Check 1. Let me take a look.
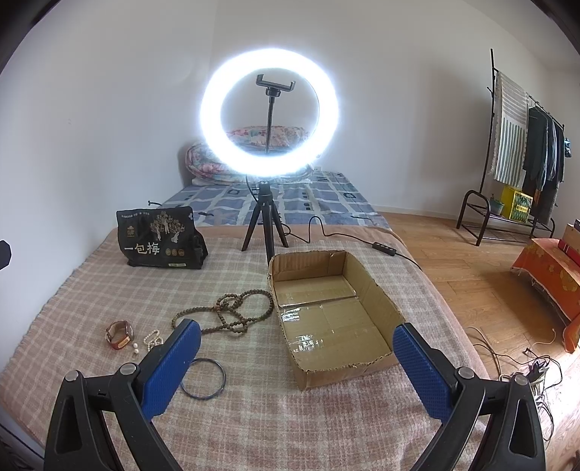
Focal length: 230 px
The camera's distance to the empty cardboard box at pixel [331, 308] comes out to 40.5 centimetres.
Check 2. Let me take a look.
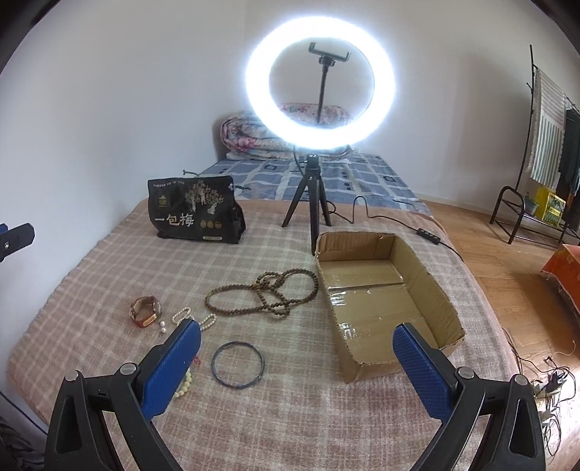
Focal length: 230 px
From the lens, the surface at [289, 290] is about 38.6 centimetres away.
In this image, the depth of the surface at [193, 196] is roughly 47.7 centimetres.
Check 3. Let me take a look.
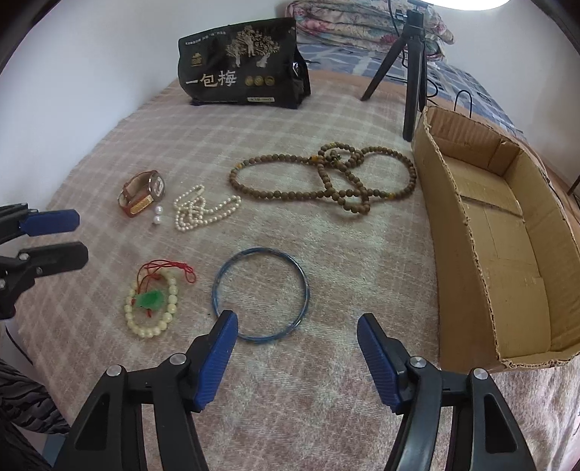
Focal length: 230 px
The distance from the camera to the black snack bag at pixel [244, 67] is 29.4 centimetres.
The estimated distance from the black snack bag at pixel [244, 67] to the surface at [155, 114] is 22.4 centimetres.
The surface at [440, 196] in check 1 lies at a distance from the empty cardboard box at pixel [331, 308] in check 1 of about 197.3 centimetres.
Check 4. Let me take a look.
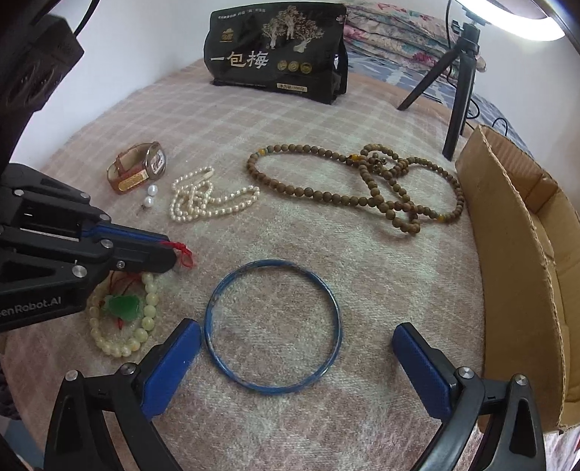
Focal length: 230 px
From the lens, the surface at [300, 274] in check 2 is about 42.1 centimetres away.
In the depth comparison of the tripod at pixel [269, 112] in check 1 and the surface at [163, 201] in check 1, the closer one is the tripod at pixel [269, 112] in check 1.
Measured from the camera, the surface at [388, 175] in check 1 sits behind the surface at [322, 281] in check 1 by 128.3 centimetres.
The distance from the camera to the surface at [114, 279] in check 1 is 45.0 centimetres.
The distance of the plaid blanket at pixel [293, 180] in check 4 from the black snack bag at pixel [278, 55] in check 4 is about 23.5 centimetres.
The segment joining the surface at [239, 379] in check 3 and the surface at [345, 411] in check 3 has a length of 7.1 centimetres.
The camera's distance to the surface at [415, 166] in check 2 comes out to 160.0 centimetres.
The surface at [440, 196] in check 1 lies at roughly 179.7 centimetres from the camera.
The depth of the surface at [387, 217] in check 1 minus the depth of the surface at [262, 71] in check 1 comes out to 144.6 centimetres.
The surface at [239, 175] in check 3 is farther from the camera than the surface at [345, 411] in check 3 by 12.3 centimetres.
